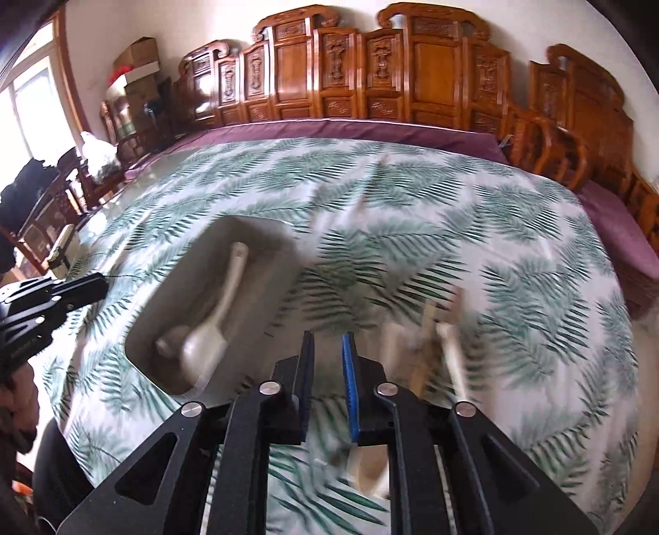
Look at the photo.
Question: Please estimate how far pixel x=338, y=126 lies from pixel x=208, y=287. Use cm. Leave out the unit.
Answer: 94.2

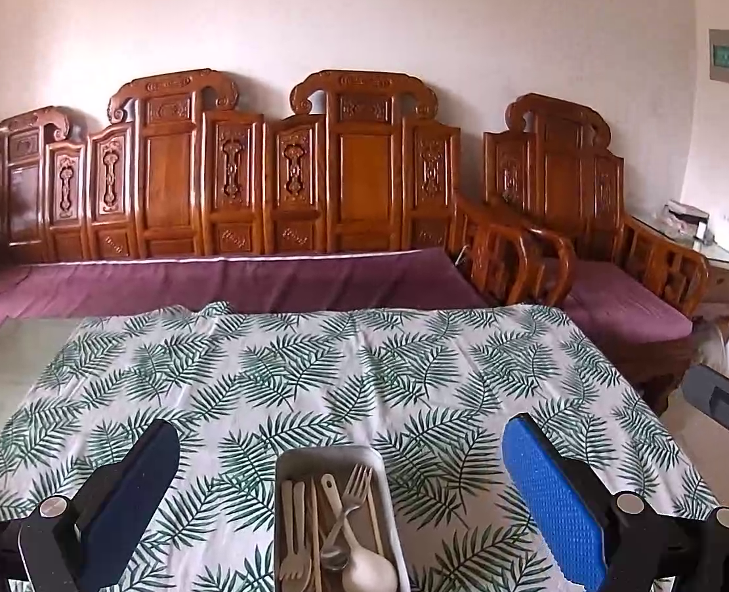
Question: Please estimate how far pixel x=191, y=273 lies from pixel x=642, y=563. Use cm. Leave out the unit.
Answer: 129.7

